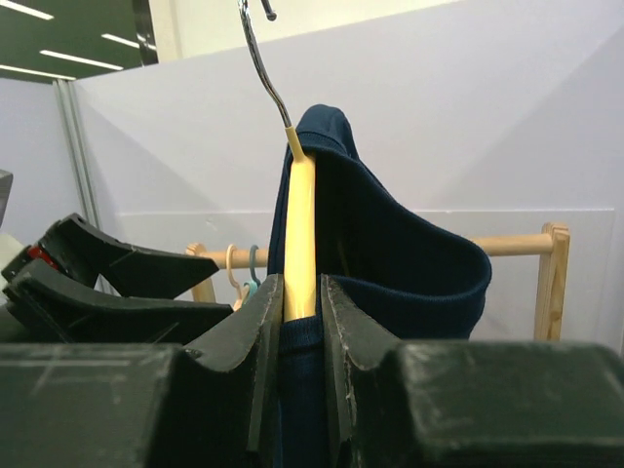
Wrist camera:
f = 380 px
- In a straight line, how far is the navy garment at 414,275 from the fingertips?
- About 67 millimetres.
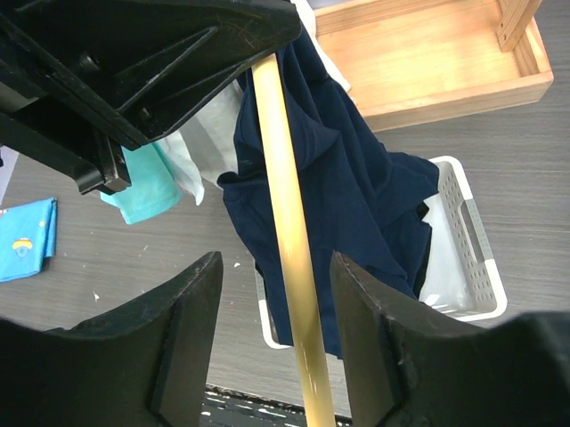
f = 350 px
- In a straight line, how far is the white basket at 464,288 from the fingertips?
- About 432 millimetres.
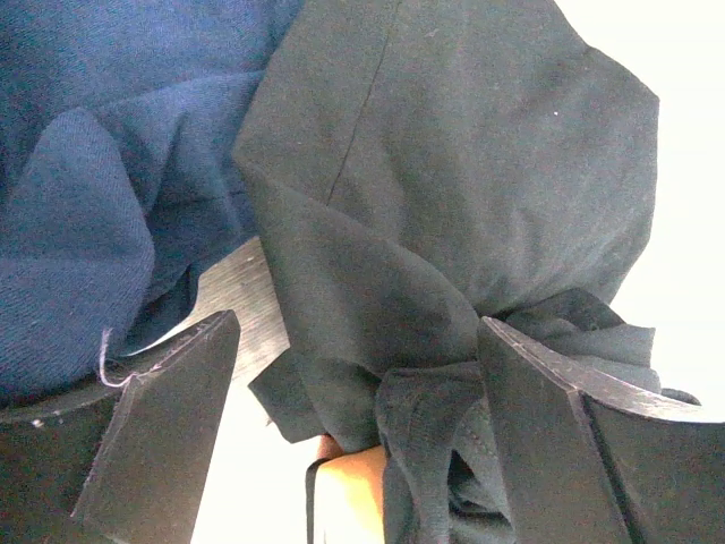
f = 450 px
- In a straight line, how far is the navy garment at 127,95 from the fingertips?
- About 111 millimetres.
